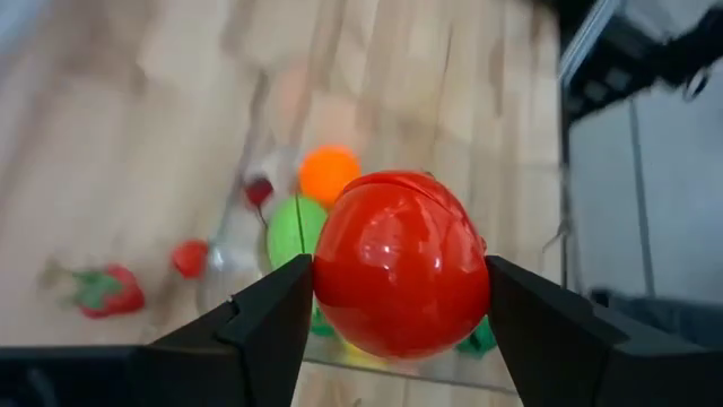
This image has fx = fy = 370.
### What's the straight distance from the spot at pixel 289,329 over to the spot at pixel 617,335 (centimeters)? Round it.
about 6cm

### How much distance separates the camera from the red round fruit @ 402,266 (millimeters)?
about 95mm

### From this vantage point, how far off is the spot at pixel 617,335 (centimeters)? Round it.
about 6cm

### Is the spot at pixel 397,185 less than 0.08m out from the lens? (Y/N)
N

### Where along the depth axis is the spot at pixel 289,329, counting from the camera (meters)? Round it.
about 0.08m

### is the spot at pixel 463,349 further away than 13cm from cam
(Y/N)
Y

